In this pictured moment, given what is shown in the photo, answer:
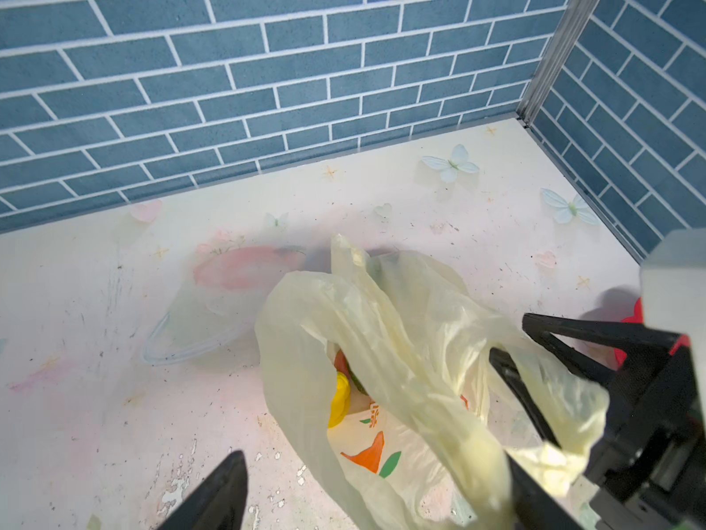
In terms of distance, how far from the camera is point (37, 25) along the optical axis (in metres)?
0.382

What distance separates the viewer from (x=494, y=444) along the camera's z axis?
0.085 meters

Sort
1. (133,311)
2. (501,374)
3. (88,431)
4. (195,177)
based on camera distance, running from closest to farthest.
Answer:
1. (501,374)
2. (88,431)
3. (133,311)
4. (195,177)

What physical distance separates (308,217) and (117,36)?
321 mm

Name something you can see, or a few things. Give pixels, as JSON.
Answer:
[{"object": "cream-yellow plastic bag", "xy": [413, 350]}, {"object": "clear plastic dish", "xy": [208, 312]}]

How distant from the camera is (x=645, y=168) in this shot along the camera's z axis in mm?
520

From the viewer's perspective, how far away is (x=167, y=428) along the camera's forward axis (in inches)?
14.92

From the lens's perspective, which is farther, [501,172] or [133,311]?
[501,172]

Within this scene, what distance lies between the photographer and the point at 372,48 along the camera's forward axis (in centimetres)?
54.2

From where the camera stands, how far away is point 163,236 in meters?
0.517

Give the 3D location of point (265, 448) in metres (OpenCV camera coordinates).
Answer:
(-0.110, 0.218, 0.368)

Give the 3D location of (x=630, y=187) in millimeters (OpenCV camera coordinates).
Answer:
(525, -135, 549)

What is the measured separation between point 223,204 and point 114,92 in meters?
0.196

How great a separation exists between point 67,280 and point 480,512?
0.622 m

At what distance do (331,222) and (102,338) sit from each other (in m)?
0.375

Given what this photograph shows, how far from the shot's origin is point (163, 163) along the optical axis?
565 millimetres

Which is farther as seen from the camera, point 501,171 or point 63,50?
point 501,171

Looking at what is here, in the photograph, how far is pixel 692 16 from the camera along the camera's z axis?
43.4cm
